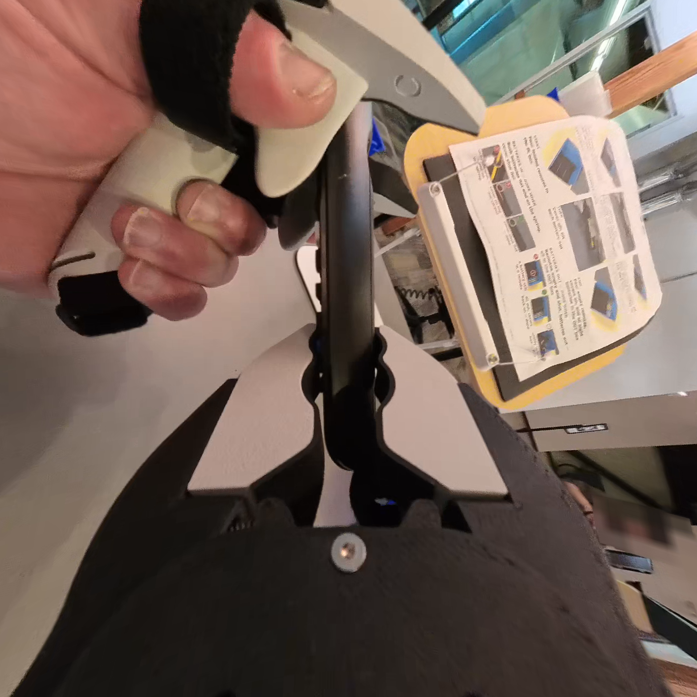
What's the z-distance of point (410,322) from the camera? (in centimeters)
231.6 cm from the camera.

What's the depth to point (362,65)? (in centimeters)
Roughly 8.5 cm.

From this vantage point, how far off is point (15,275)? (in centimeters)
That's 9.6 cm.

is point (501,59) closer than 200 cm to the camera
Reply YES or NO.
NO

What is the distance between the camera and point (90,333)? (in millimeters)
Roughly 107 mm from the viewpoint.

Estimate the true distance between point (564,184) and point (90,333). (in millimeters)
Roughly 472 mm in a straight line.

